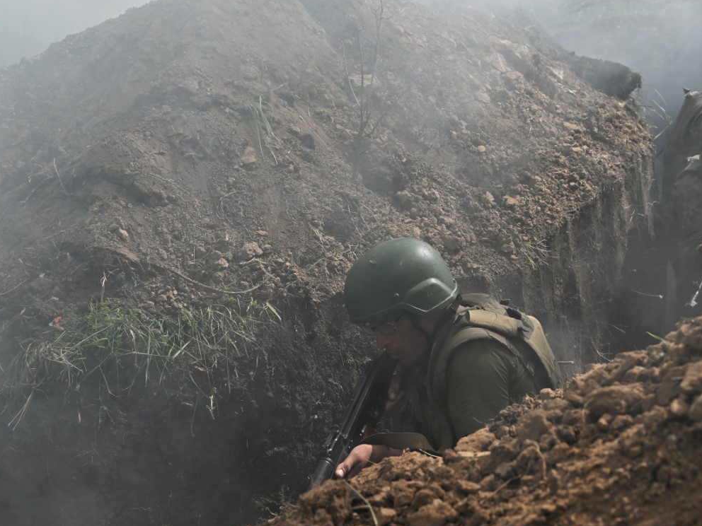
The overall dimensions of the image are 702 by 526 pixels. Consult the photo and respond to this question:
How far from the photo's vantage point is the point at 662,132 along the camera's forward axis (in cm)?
786

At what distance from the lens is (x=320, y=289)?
474cm

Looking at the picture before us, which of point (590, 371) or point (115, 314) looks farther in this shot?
point (115, 314)

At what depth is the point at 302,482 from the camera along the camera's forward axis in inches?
176

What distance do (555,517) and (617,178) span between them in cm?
515

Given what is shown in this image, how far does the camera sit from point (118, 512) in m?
4.05

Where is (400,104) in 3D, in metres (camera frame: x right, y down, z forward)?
(0.43, -1.35, 6.27)

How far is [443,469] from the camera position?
2.41m

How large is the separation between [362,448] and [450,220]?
8.11 feet

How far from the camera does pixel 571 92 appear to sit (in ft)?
23.5

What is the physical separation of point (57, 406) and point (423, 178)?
10.1 ft

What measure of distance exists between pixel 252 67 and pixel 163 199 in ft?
5.35

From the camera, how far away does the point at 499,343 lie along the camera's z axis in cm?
342

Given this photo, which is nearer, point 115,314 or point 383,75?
point 115,314

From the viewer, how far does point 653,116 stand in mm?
8824

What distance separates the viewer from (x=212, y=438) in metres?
4.27

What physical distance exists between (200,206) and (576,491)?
3.69m

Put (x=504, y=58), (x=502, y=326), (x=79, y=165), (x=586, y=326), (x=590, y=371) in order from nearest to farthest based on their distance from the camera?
1. (x=590, y=371)
2. (x=502, y=326)
3. (x=79, y=165)
4. (x=586, y=326)
5. (x=504, y=58)

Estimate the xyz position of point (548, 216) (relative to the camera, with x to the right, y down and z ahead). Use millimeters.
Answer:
(1591, -372, 5791)

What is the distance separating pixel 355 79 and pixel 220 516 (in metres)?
3.87

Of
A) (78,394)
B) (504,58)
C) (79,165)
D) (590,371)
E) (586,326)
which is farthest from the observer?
(504,58)

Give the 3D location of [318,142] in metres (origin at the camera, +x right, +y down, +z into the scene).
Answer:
(-0.25, -0.93, 5.70)

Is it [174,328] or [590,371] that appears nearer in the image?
[590,371]
